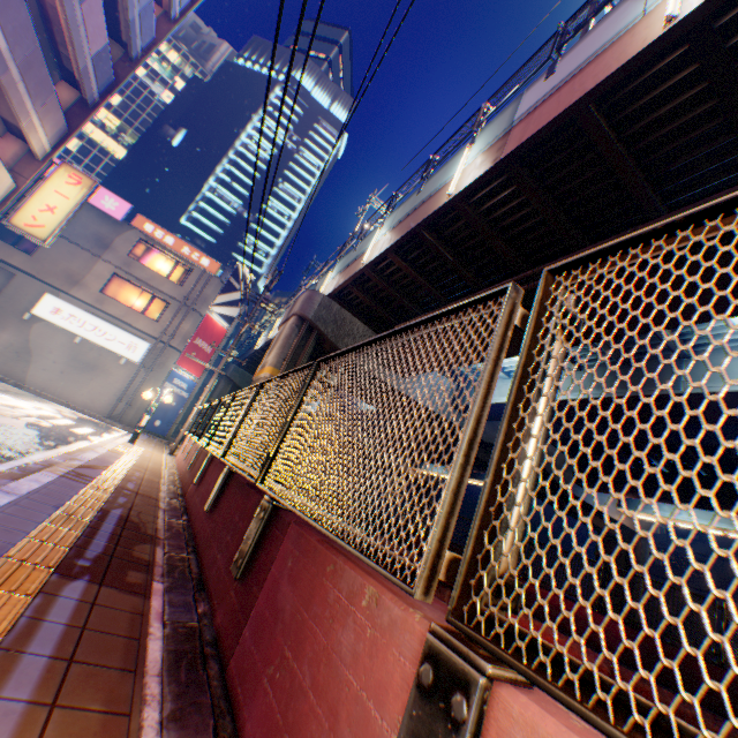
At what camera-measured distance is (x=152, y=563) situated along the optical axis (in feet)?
11.9

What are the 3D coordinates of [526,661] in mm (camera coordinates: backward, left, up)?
(-810, -346, -642)

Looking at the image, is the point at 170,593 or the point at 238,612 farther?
the point at 170,593

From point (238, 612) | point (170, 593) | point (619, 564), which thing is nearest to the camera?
point (238, 612)

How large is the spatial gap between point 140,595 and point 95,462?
573cm

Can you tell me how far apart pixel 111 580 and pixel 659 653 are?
3.65 meters

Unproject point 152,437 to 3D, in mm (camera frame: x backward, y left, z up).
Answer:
(-22359, 13101, -4157)

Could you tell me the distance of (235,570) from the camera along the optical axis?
2.80m

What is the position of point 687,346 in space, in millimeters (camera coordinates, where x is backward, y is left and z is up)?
(-839, -725, 51)

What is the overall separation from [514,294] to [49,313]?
2853 cm

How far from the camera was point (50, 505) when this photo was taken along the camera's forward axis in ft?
13.1

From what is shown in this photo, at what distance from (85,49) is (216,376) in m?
12.9

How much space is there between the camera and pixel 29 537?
3.04 metres

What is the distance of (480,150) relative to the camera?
9805mm

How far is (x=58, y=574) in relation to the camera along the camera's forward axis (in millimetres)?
2699

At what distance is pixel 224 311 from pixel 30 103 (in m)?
16.4

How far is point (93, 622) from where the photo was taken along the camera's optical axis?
7.65 feet

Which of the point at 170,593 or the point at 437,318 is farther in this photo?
the point at 170,593

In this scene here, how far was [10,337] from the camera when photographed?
21188mm

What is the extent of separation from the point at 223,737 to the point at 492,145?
11.2 metres

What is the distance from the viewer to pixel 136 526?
14.9 feet

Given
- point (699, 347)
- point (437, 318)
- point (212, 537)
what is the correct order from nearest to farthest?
point (437, 318) → point (212, 537) → point (699, 347)
